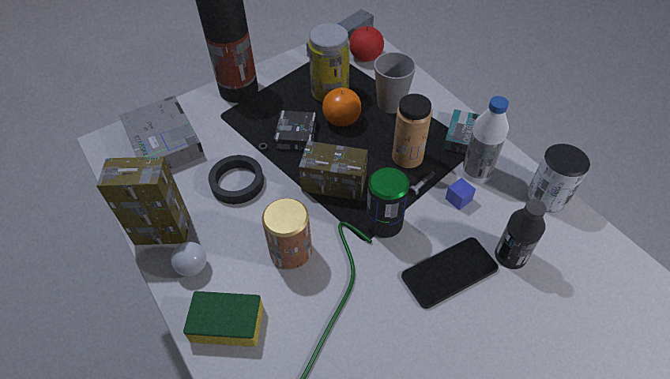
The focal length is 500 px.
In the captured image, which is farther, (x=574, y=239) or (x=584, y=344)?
(x=574, y=239)

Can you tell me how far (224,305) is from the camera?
764 millimetres

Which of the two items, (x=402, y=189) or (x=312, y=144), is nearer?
(x=402, y=189)

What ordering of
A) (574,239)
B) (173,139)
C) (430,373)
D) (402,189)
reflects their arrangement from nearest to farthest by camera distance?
(430,373) → (402,189) → (574,239) → (173,139)

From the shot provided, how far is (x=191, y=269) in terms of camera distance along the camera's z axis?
2.642ft

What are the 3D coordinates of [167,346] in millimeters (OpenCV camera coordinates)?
(-486, 456, 1447)

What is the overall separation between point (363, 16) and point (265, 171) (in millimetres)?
504

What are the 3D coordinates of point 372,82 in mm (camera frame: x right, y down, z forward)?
(85, -243, 1132)

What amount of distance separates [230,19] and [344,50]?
0.226m

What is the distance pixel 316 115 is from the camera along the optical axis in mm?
1069

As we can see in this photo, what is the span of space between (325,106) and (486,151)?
329 mm

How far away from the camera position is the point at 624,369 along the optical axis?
28.92 inches

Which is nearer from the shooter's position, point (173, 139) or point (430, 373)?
point (430, 373)

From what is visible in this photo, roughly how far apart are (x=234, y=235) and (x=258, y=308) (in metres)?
0.170

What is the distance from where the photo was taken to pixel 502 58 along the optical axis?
2.227 m

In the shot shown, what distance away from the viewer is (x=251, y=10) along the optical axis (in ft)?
8.145

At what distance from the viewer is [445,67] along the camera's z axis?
7.194 ft

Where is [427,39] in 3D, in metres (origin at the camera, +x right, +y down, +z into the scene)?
(0.429, -0.701, 2.320)

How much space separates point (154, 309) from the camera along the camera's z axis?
59.71 inches

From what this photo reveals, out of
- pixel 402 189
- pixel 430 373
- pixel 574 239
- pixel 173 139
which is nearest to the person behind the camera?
pixel 430 373

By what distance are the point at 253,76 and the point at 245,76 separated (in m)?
0.027

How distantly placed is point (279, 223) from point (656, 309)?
613 mm

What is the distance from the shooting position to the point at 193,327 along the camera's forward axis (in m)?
0.743
